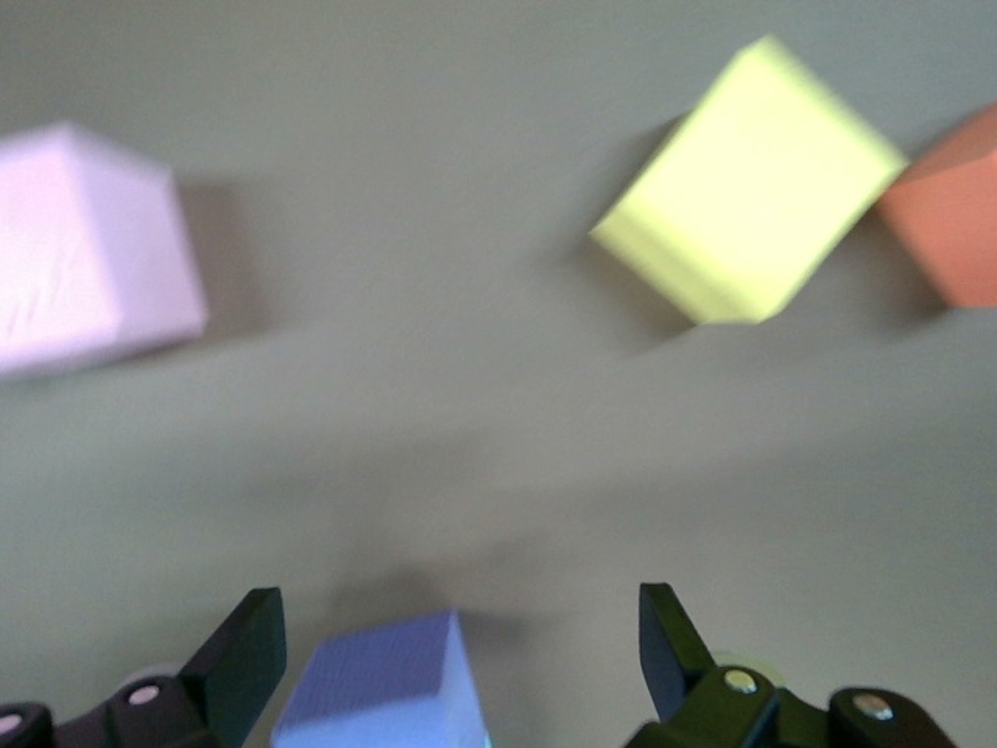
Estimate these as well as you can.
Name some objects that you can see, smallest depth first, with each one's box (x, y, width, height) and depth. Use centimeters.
1. yellow cube: [592, 36, 315, 287]; 18.5 cm
2. pink cube: [0, 123, 207, 253]; 18.8 cm
3. blue cube: [273, 611, 216, 137]; 20.4 cm
4. orange cube: [879, 104, 118, 203]; 21.5 cm

